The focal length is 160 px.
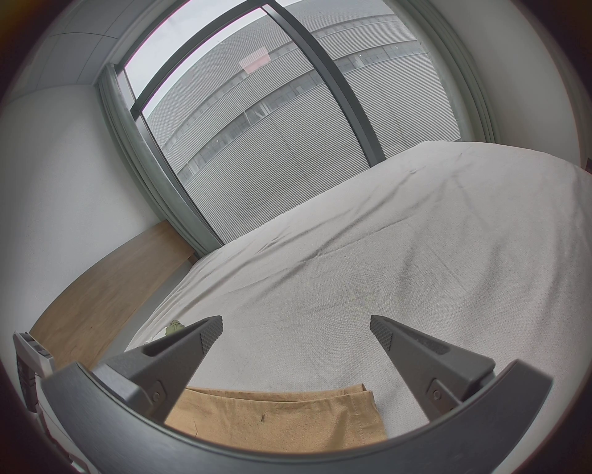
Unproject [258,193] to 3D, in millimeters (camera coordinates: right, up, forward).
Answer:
(-273, 328, 1152)

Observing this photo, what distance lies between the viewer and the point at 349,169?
3.362 ft

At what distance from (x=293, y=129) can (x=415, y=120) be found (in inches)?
31.87

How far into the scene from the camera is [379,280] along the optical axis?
227mm

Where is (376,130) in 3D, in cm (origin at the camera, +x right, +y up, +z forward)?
(50.1, 65.5, 80.2)

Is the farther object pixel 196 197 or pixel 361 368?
pixel 196 197

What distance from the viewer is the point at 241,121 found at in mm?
938

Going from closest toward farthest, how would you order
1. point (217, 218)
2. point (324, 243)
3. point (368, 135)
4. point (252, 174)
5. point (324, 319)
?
point (324, 319)
point (324, 243)
point (368, 135)
point (252, 174)
point (217, 218)

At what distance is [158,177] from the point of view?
3.155 ft

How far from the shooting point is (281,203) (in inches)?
45.78

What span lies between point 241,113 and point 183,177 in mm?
715

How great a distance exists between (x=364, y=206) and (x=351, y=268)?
25.8 cm

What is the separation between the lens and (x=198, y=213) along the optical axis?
4.089ft

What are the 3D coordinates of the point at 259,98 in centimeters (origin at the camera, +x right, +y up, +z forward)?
(-24.4, 94.8, 86.4)

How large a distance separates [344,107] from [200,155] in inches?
43.26

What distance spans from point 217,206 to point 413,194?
51.02 inches

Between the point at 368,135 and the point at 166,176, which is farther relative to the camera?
the point at 166,176

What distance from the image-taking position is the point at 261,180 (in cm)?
111.1

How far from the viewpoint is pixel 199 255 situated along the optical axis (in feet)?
4.254

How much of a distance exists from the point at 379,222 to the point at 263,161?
0.958m

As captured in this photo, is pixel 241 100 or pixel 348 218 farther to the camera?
pixel 241 100

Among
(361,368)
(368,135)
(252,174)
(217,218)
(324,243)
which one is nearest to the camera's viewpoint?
(361,368)

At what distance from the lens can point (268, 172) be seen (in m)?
1.082
